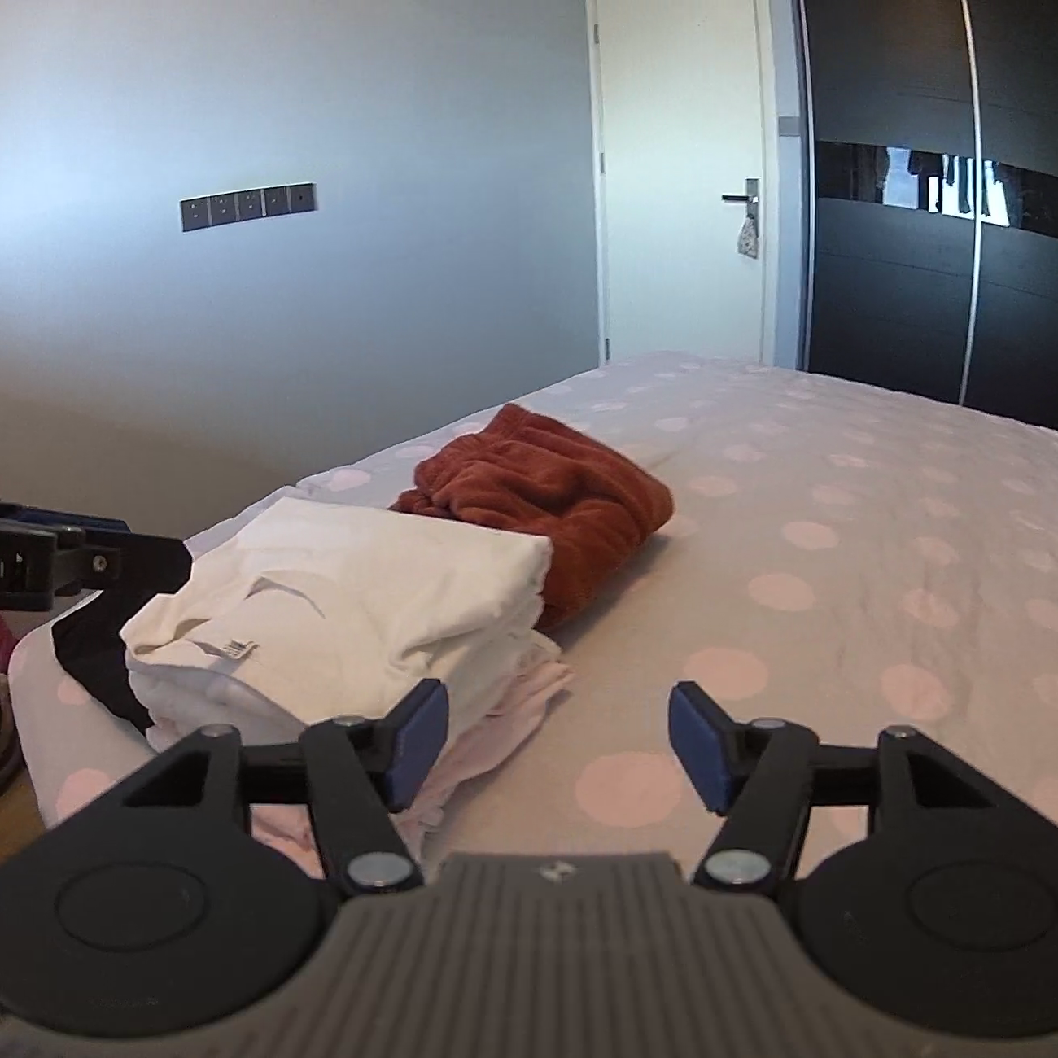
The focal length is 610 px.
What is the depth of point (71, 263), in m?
1.03
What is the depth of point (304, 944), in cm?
4.3
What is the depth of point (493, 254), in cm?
219.1
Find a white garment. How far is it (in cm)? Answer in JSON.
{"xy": [320, 615], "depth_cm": 36.4}
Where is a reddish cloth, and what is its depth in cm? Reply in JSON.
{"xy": [523, 475], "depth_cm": 58.8}
